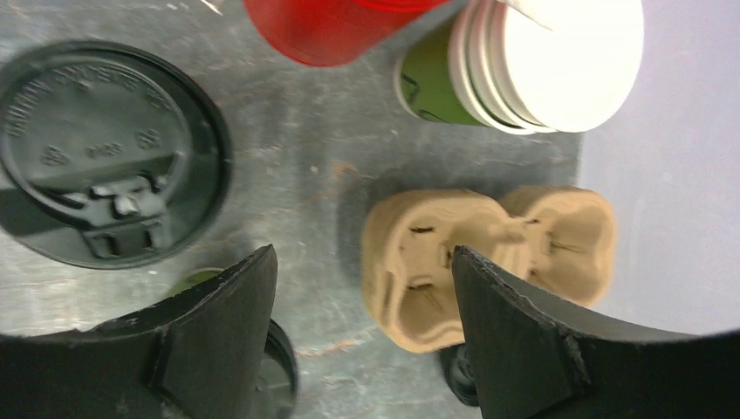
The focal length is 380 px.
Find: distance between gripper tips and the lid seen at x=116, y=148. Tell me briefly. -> Close to 10.2 centimeters.
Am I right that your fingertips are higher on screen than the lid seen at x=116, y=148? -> No.
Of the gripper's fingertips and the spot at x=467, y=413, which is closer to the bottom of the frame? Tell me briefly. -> The spot at x=467, y=413 is nearer the bottom of the frame than the gripper's fingertips.
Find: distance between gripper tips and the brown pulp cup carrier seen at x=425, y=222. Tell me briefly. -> Close to 10.9 centimeters.
